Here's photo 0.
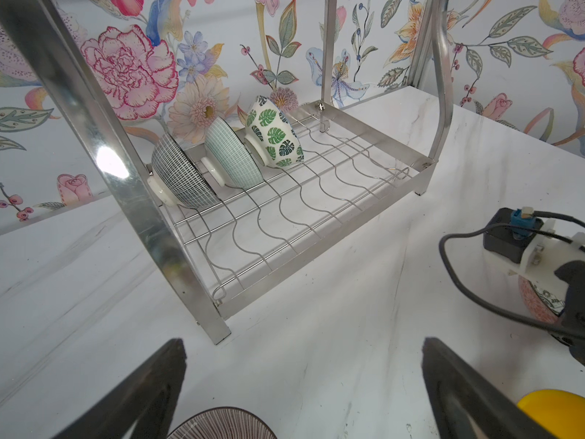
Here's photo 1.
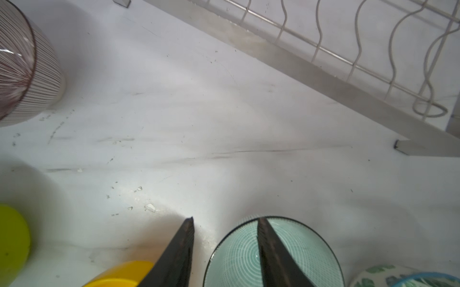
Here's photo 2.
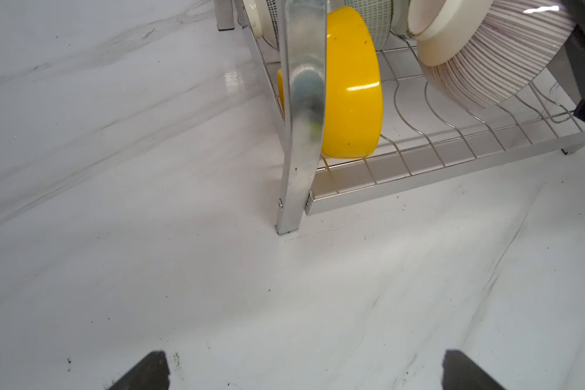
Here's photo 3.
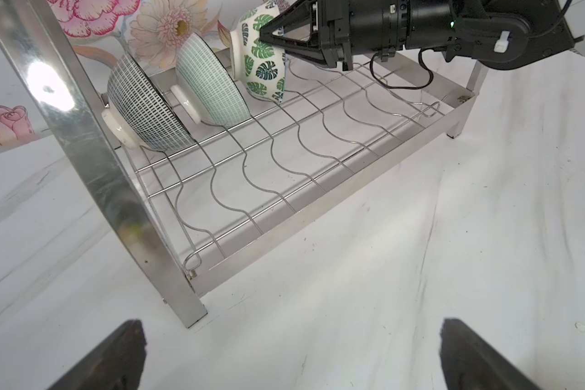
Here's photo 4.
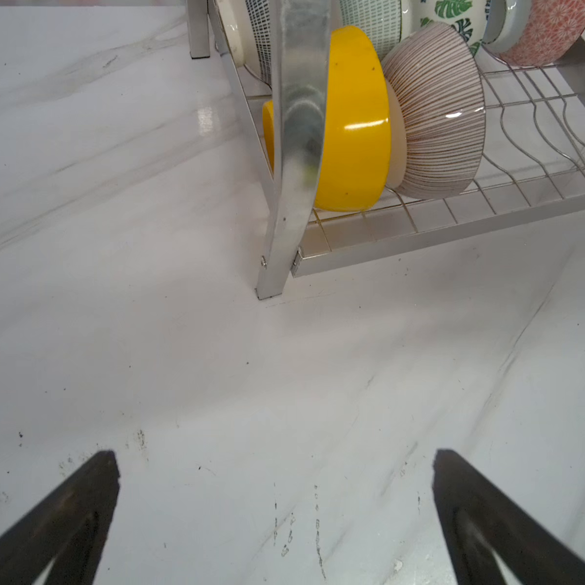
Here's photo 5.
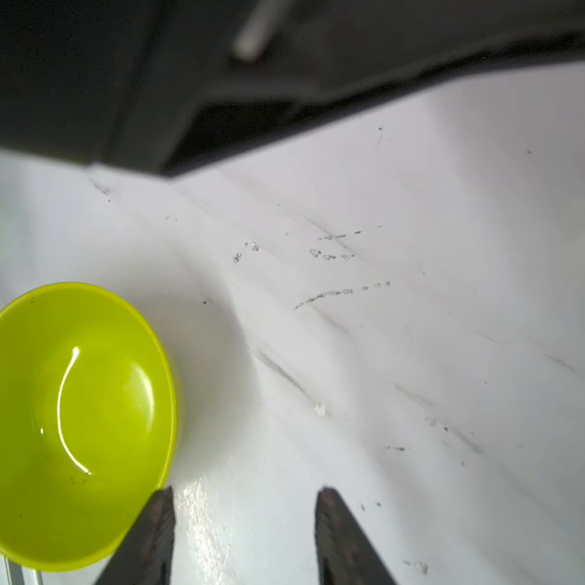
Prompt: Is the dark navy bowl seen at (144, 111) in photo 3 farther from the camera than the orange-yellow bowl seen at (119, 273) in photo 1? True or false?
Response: true

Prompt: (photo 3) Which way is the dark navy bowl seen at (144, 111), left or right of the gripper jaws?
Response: left

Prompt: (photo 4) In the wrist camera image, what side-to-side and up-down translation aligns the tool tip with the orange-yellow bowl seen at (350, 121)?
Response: right: 4 centimetres / up: 8 centimetres

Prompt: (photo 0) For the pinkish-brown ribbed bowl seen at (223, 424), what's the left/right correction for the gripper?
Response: left: 6 centimetres

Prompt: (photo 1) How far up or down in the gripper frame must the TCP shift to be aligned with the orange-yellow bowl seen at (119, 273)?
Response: down: 7 centimetres

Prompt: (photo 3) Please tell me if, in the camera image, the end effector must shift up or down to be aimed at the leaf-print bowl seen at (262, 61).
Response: up

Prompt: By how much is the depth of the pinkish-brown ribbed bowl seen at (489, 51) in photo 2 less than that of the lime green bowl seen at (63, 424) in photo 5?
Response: 5 centimetres

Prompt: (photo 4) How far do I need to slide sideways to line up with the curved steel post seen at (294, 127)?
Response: right: 1 centimetre

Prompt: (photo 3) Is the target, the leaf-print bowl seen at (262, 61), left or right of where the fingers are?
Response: left

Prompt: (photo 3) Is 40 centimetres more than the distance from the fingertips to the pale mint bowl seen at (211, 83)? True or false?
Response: true

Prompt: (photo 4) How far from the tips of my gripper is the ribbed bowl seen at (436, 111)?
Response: about 21 centimetres

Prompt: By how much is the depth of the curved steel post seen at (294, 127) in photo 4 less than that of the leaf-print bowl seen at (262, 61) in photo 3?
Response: 23 centimetres

